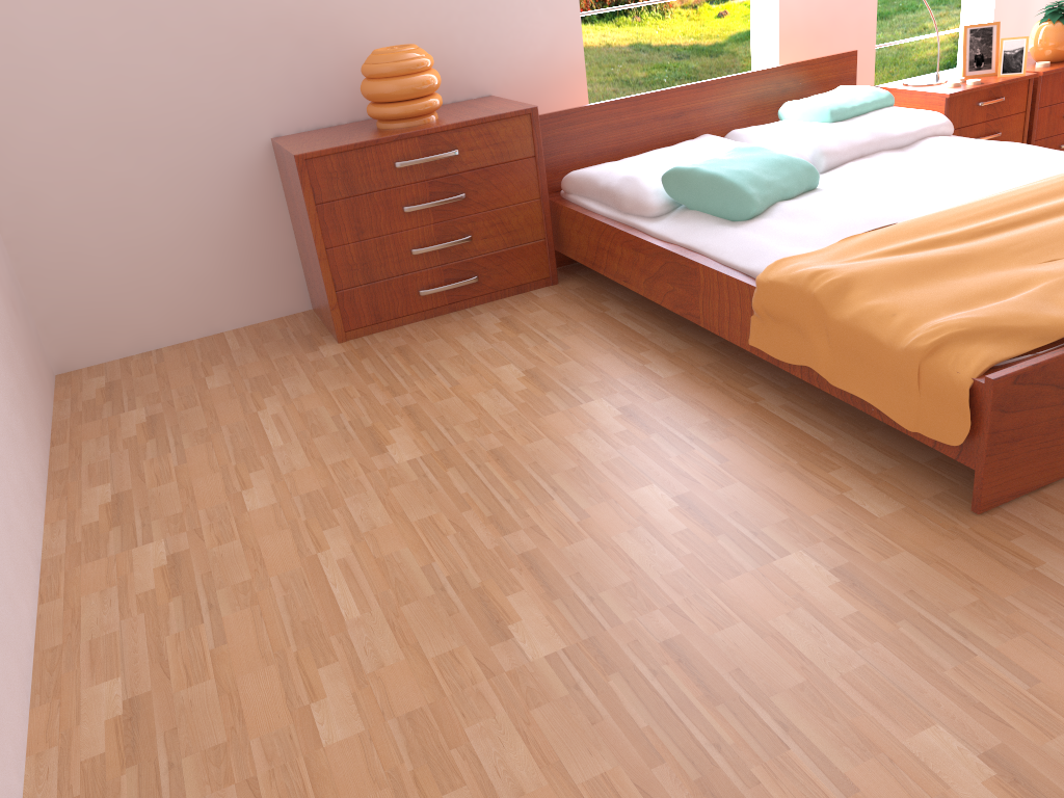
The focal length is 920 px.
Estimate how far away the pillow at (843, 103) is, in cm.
342.8
